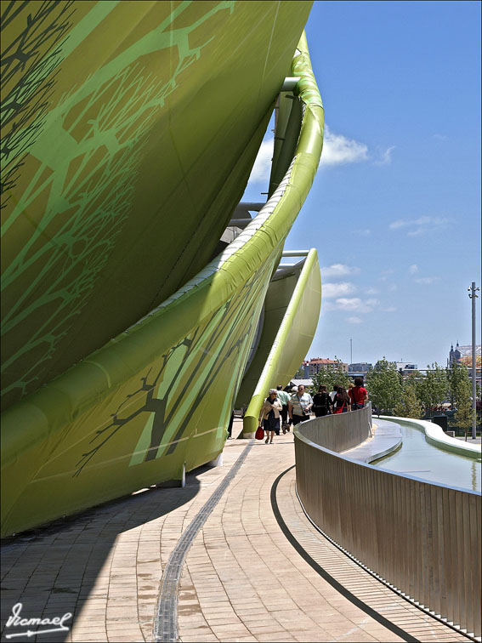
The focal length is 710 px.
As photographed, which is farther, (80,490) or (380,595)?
(80,490)

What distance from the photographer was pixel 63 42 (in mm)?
5480

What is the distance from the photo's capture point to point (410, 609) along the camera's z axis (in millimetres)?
5348

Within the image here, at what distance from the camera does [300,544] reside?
25.0ft

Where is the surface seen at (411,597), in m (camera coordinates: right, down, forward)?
(1.33, 2.14, 5.52)

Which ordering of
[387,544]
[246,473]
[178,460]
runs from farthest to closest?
[246,473]
[178,460]
[387,544]

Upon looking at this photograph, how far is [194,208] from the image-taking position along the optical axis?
33.5 feet

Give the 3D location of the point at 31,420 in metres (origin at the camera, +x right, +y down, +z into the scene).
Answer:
(-1.80, 0.85, 6.11)

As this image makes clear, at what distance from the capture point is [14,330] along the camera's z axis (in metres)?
7.11

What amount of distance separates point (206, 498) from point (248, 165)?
568cm

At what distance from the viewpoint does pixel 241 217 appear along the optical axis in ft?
97.7

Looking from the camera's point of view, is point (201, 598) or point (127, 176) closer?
point (201, 598)

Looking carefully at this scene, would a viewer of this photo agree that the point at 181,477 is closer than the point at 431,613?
No

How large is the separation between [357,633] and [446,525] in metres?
0.95

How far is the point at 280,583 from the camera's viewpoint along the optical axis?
608 centimetres

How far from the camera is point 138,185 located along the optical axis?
8.10 metres

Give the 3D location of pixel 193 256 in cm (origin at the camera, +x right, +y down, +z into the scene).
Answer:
(-74, -101, 1102)

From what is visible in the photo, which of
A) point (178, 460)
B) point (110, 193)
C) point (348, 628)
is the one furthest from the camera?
point (178, 460)

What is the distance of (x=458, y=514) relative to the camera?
15.6 ft

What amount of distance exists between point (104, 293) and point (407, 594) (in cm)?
488

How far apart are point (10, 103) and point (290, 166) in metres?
7.44

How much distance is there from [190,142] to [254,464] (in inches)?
294

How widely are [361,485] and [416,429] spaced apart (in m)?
22.3
